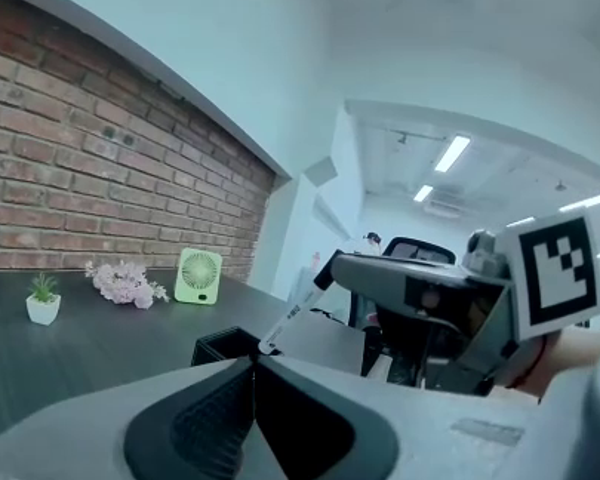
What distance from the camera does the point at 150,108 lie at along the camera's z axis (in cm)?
58.5

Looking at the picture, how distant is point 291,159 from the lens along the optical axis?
1420mm

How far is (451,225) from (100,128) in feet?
19.792

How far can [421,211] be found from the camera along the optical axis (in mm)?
5051

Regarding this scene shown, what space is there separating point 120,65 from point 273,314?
954mm

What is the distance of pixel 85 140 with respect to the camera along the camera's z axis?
420 millimetres

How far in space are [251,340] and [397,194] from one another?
557.0cm

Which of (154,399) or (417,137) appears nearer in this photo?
(154,399)

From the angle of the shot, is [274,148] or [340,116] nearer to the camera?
[274,148]

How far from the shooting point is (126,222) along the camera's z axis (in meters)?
0.615

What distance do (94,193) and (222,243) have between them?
2.392 feet

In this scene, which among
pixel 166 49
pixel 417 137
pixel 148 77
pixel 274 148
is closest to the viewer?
pixel 166 49

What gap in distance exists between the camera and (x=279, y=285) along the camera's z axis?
1623 millimetres

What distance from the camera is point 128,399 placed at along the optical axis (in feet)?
0.172

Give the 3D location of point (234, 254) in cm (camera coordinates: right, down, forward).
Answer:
(-39.5, 8.6, 131.4)

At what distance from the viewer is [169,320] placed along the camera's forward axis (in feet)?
1.498

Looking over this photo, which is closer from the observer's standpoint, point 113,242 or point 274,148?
point 113,242

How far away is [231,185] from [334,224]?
254.0cm

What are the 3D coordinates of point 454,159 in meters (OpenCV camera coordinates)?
(2.339, -1.196, 3.045)

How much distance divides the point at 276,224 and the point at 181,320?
110.2 centimetres

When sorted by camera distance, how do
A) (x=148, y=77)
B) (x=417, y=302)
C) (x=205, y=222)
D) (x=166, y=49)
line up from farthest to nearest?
(x=205, y=222), (x=148, y=77), (x=166, y=49), (x=417, y=302)

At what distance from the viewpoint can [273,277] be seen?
4.975ft

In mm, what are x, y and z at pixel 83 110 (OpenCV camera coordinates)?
(-574, -373, 389)
